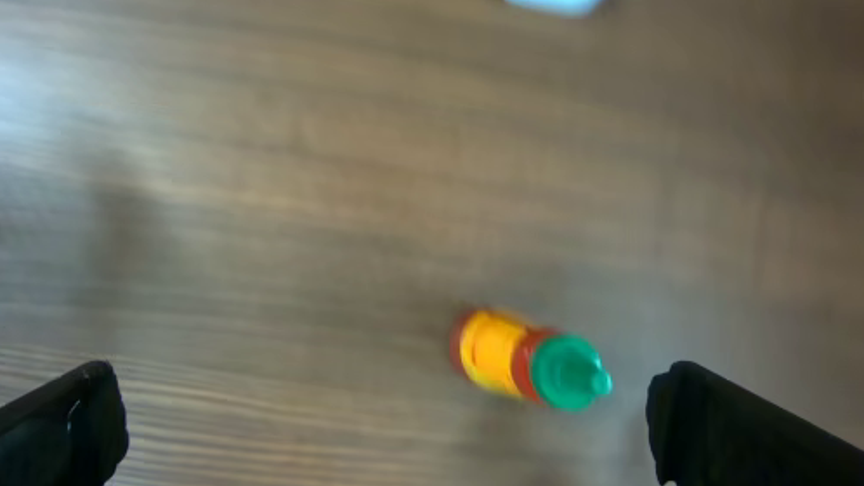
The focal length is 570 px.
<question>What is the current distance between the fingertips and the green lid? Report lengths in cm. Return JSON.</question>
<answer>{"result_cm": 24.1}</answer>
